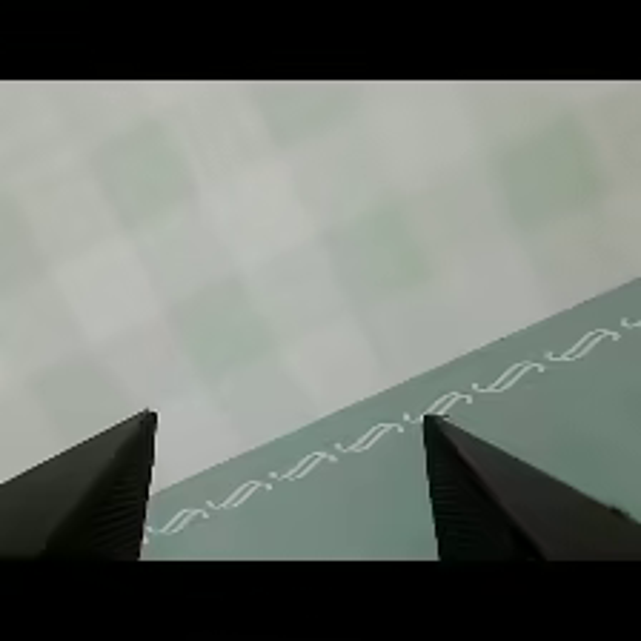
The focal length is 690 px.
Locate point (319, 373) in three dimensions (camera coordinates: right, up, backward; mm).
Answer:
(9, -19, -320)

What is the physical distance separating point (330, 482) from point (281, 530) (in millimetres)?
36

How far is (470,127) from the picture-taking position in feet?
0.951

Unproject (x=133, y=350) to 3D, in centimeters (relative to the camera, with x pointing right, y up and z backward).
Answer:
(-7.8, -0.9, -32.4)

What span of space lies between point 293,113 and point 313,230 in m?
0.051

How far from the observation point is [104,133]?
300 mm

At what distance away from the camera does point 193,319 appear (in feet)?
1.044

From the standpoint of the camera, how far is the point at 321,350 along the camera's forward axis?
1.042ft

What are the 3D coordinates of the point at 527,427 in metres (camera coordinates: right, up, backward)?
(0.107, -0.045, -0.320)

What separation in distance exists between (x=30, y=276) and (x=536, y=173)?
0.758 ft

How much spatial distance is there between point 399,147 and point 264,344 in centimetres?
10.6

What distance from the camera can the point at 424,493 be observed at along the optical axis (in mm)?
330

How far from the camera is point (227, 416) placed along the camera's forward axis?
0.328m

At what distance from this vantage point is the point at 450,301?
309mm

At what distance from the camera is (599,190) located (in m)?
0.293

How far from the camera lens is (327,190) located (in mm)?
300

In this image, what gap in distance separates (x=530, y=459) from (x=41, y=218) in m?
0.252

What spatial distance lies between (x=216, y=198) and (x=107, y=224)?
5.1 centimetres
